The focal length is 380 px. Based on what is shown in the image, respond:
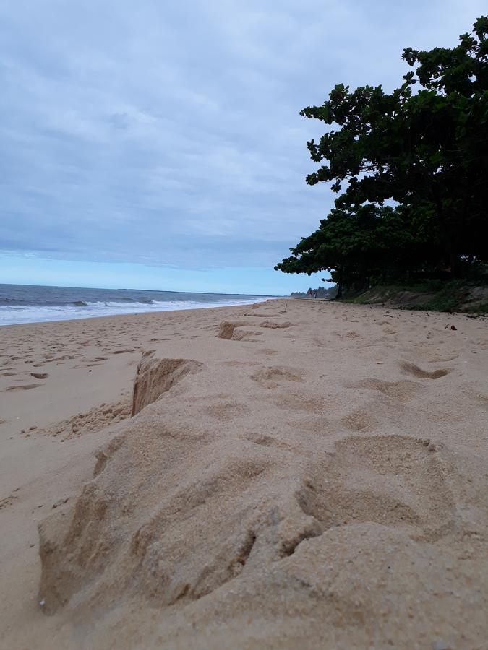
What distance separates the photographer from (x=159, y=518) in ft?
3.09

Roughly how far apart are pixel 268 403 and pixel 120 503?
712mm

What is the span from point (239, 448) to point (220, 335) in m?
2.96

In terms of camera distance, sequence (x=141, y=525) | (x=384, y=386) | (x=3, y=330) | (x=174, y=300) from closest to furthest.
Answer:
(x=141, y=525) < (x=384, y=386) < (x=3, y=330) < (x=174, y=300)

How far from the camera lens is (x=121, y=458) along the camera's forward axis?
1203 millimetres

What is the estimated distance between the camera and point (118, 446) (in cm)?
127

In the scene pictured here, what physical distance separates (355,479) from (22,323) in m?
11.7

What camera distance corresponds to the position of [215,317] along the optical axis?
991cm

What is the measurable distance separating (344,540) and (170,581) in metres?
0.36

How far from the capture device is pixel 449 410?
1.56 m

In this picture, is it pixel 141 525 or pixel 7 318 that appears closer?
pixel 141 525

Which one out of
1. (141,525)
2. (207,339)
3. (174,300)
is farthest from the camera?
(174,300)

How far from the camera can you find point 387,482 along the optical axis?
3.42 ft

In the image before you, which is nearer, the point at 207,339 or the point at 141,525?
the point at 141,525

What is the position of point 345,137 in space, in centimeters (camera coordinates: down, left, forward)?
(-450, -243, 918)

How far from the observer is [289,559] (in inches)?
28.0

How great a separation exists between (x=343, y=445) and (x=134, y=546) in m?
0.68

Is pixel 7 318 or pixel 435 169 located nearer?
pixel 435 169

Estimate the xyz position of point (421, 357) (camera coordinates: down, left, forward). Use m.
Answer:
(0.23, -1.26, 2.71)

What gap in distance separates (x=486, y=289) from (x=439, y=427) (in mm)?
7891

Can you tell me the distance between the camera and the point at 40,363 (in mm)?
4703

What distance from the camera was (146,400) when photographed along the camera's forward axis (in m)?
2.29

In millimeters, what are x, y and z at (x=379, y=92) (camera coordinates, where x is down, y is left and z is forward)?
(-5045, -2950, 8312)
